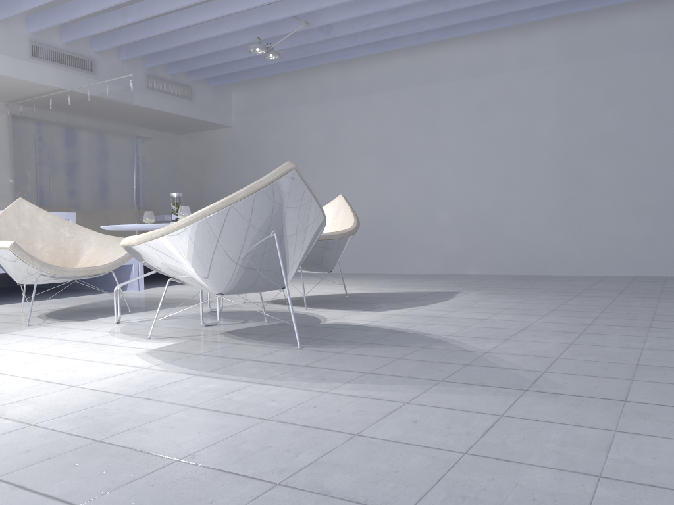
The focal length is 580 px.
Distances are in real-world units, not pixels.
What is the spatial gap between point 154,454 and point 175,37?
5.60 meters

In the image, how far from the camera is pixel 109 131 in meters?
5.46

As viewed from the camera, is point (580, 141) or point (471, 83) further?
point (471, 83)

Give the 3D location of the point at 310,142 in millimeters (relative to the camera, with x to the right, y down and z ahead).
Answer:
(-338, -1396, 7393)

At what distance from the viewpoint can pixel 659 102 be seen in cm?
542

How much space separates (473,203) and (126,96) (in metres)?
3.67

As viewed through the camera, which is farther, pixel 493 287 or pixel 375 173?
pixel 375 173

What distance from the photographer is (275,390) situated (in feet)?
5.59

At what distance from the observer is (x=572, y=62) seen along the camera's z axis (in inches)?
228

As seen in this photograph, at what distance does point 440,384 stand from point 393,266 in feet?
16.9

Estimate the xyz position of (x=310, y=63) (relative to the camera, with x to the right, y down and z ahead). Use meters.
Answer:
(-0.31, -2.21, 6.82)

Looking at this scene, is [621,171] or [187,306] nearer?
[187,306]

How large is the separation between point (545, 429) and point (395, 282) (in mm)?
4228

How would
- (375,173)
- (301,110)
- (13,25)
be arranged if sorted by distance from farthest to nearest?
(301,110) > (375,173) > (13,25)

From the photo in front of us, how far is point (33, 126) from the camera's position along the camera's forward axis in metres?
6.07

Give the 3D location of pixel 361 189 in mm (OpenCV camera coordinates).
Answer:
(298, -766, 7042)

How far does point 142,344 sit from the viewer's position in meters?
2.54

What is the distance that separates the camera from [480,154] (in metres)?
6.29

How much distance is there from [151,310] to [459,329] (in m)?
2.06

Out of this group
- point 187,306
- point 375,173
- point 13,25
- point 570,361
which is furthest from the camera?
point 375,173

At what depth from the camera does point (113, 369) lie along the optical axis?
6.73ft

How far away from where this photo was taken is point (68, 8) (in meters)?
5.21

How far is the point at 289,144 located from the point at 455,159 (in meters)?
2.25
